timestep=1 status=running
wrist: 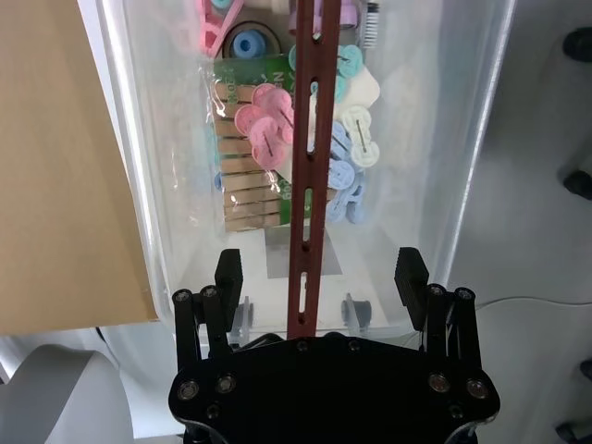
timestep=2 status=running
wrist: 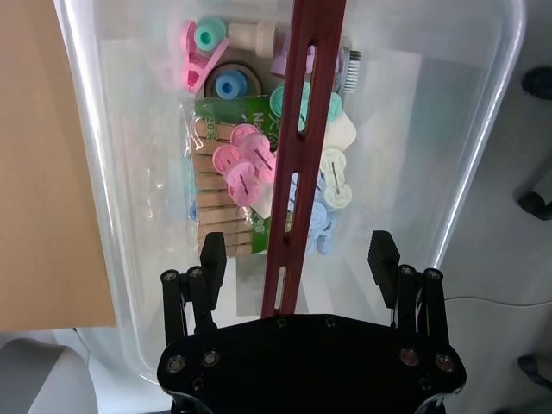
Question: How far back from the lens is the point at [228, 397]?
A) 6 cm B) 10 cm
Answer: B) 10 cm

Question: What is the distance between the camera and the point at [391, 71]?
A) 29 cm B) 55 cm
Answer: A) 29 cm

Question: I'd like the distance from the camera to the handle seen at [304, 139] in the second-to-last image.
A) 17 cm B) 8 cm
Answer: A) 17 cm

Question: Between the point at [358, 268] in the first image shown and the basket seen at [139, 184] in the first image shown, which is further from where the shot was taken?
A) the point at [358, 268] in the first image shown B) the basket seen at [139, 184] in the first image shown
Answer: A) the point at [358, 268] in the first image shown

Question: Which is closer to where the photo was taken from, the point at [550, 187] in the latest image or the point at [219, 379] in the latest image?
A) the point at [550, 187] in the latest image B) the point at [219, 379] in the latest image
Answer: B) the point at [219, 379] in the latest image

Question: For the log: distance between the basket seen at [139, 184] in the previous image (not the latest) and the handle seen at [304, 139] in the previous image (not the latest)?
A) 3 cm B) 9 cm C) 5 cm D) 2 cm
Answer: B) 9 cm

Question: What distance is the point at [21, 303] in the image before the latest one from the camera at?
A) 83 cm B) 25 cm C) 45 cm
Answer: C) 45 cm

